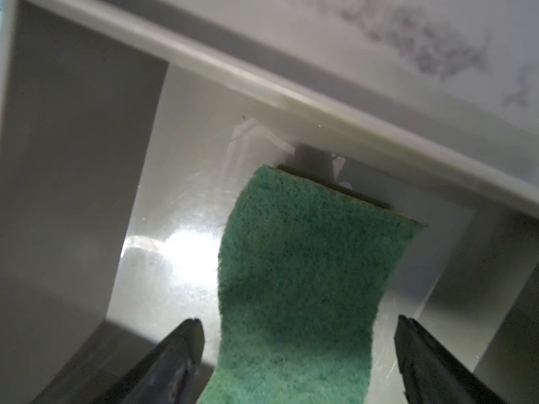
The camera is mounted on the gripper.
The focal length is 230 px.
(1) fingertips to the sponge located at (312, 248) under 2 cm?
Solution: No.
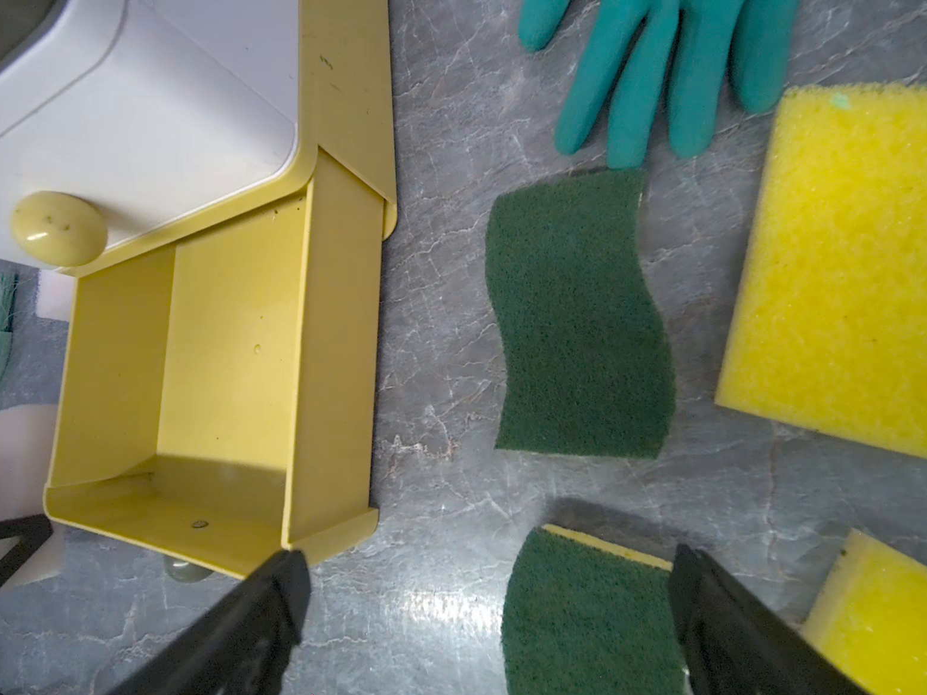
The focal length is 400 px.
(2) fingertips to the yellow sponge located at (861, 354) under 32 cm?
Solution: Yes.
